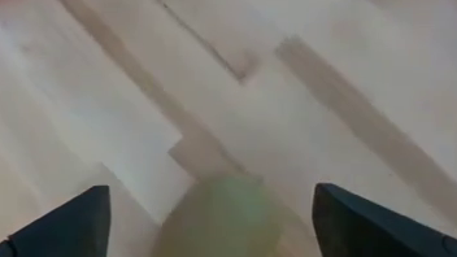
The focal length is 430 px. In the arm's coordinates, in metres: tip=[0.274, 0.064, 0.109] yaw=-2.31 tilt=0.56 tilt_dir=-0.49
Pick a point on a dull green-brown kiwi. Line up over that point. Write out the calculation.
Dull green-brown kiwi: at (214, 240)
Spot straight below the gripper: (234, 210)
Gap right in the image ≈ -0.008 m
Gap up in the image ≈ -0.013 m
Image right, in the arm's axes = (cos(yaw), sin(yaw)) = (cos(-2.31), sin(-2.31)) = (-0.674, -0.739)
Image up, in the arm's axes = (-sin(yaw), cos(yaw)) = (0.739, -0.674)
Move = gap right × image right + gap up × image up = -0.008 × (-0.674, -0.739) + (-0.013) × (0.739, -0.674) = (-0.004, 0.015) m
Target = tip + move = (0.274, 0.064) + (-0.004, 0.015) = (0.270, 0.079) m
Distance to move = √((-0.004)² + 0.015²) = 0.016 m
Lined up before the move (within 0.02 m)? 0.016 < 0.02, so yes
